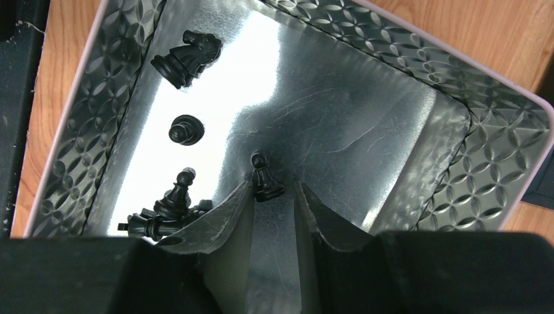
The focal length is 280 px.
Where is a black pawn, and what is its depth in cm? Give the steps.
Pixel: (264, 180)
Endpoints: (251, 157), (272, 198)
Size in the image = √((272 − 251)² + (198 − 157)²) = 46 px
Real size ≈ 2.4 cm
Distance = focal length × real size / size in the image = 280 × 2.4 / 46 = 14.6 cm
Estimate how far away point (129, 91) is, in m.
0.14
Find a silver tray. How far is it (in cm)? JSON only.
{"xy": [496, 163], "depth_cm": 12.5}
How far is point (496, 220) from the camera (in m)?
0.12
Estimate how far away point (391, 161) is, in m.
0.15
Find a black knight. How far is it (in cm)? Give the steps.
Pixel: (189, 55)
Endpoints: (165, 78), (210, 34)
Size in the image = √((210 − 165)² + (78 − 34)²) = 63 px
Real size ≈ 3.0 cm
Distance = focal length × real size / size in the image = 280 × 3.0 / 63 = 13.3 cm
